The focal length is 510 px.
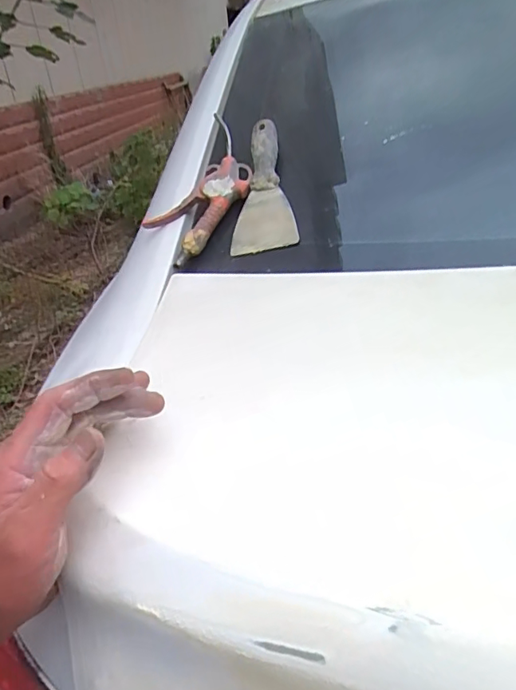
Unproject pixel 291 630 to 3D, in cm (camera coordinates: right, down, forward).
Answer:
(1.4, 11.8, 21.2)

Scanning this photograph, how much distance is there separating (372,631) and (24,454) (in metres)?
0.187

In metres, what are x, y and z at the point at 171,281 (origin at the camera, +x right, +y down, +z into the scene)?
(-0.090, -0.067, 0.538)

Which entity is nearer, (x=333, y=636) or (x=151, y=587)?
(x=333, y=636)

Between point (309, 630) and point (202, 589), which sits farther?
point (202, 589)

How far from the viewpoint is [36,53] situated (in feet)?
6.872

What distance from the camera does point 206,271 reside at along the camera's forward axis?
53.5 centimetres

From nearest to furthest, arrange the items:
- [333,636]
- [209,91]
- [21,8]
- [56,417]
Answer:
[333,636] → [56,417] → [209,91] → [21,8]

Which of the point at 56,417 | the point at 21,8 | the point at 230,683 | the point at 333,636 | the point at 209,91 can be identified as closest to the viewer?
the point at 333,636

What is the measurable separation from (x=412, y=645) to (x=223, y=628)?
0.081m

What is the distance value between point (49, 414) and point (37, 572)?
0.255ft

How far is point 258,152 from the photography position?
2.001 ft

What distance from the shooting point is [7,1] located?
175.4 cm

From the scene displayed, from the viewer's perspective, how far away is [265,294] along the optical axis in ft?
1.599

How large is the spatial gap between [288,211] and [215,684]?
443 millimetres

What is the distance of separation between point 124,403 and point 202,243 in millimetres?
303

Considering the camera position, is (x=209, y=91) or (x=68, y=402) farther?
(x=209, y=91)

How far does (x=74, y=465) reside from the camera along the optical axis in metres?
0.254

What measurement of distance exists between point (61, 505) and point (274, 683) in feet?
0.416

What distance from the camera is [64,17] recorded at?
1.916 m

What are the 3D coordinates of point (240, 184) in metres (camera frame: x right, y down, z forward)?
(-0.020, -0.187, 0.598)

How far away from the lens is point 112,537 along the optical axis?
274 mm

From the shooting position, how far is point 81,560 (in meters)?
0.277
